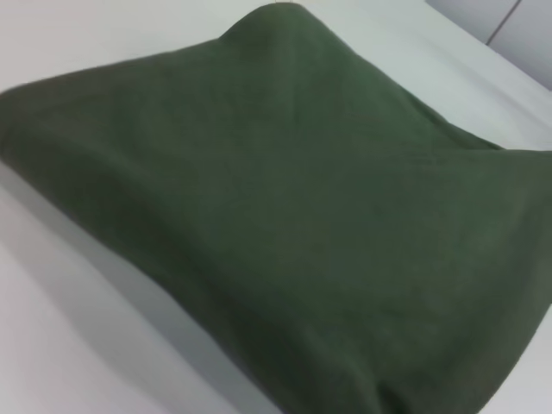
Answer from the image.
Is the distance from the camera to pixel 224,196 smaller than the distance from the camera to pixel 298,122? (Y/N) Y.
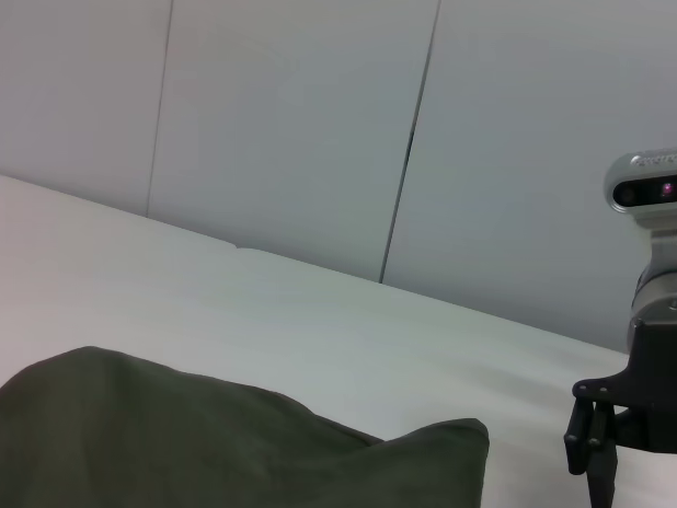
Is the distance from the camera to pixel 237,314 smaller than the distance from the camera to pixel 448,103? (Y/N) Y.
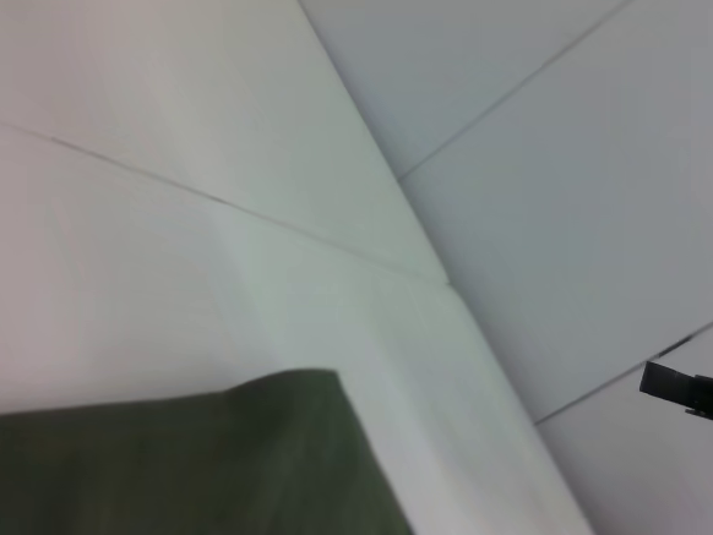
Is the distance from the camera to pixel 3,426 smaller than the distance from the camera to pixel 179,175? (Y/N) Y.
